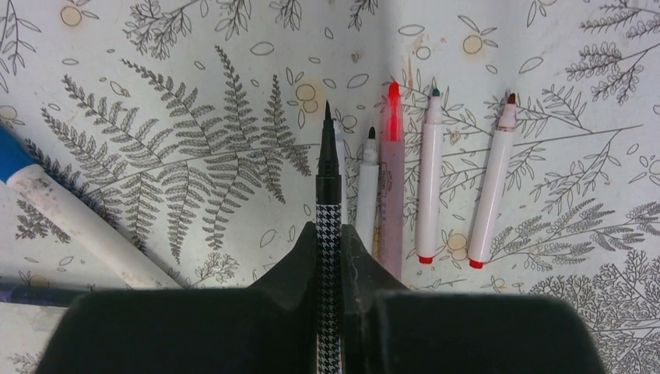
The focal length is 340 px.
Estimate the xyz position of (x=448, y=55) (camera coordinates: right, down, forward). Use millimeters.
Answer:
(52, -61, 152)

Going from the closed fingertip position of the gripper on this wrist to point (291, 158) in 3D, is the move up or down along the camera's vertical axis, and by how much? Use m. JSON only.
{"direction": "up", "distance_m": 0.034}

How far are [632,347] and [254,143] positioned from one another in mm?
250

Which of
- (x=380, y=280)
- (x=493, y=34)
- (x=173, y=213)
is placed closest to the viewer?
(x=380, y=280)

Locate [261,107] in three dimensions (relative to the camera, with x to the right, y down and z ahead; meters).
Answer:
(-0.033, -0.039, 0.157)

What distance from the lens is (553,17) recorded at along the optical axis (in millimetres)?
148

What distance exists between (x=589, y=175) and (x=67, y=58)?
25.6 centimetres

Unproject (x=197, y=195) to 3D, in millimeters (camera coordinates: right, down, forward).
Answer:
(-68, 2, 169)

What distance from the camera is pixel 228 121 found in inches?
6.25

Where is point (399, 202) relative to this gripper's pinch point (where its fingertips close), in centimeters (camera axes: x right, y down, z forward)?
(3.3, -1.2, 1.5)

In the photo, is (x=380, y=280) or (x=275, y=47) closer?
(x=380, y=280)

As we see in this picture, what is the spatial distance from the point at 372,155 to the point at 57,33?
150 mm

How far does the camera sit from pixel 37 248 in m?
0.18

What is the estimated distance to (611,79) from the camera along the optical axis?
0.511ft

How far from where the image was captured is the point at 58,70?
151mm

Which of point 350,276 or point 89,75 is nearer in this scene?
point 350,276

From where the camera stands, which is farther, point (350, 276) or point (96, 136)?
point (96, 136)

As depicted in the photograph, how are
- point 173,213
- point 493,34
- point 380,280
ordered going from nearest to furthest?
point 380,280
point 493,34
point 173,213

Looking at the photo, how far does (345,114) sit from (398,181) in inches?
1.58

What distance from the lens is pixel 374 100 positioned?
157 mm

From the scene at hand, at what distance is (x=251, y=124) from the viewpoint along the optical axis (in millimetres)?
159

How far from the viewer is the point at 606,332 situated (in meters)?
0.20

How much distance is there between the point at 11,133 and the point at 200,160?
89 millimetres

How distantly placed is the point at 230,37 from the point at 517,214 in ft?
0.54

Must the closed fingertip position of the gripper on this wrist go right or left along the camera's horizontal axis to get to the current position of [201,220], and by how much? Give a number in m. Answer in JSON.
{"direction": "left", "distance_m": 0.067}

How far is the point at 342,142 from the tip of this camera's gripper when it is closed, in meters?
0.04

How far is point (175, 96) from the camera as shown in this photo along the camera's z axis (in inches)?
6.10
